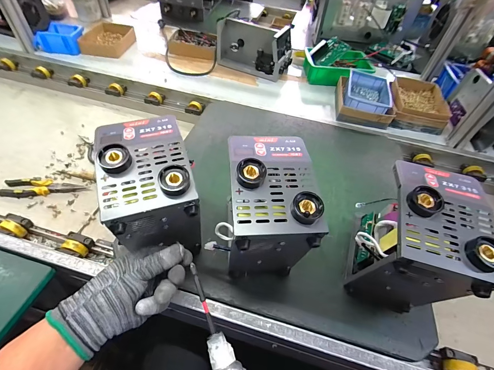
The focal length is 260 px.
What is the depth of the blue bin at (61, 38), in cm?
97.0
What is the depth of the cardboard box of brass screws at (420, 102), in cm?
87.1
